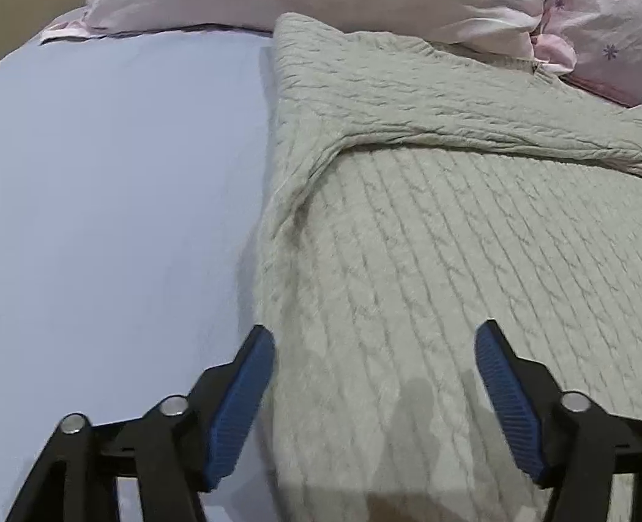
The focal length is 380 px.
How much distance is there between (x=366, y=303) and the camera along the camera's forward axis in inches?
5.86

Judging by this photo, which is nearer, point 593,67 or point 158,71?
point 158,71

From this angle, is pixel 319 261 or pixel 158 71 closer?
pixel 319 261

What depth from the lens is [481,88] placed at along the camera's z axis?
0.29 meters

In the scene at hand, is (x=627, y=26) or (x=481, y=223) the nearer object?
(x=481, y=223)

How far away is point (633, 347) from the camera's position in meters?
0.15

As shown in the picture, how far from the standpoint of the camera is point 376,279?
156mm

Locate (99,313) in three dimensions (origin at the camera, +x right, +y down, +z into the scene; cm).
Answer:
(-9.2, 2.3, 13.6)

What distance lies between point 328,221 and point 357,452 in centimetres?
10.1

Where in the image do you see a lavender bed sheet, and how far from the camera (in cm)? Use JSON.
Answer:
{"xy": [70, 201], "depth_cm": 16.7}

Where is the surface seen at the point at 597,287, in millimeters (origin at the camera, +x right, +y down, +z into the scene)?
(152, 18, 169)

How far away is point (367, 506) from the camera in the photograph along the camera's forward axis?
0.10 meters

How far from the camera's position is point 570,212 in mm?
205

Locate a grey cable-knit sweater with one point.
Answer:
(469, 251)

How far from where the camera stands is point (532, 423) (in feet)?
0.22

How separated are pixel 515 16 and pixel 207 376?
431 millimetres

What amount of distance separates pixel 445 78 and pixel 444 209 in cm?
16.4

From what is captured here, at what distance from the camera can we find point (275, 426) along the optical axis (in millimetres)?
115

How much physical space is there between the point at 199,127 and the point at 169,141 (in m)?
0.02
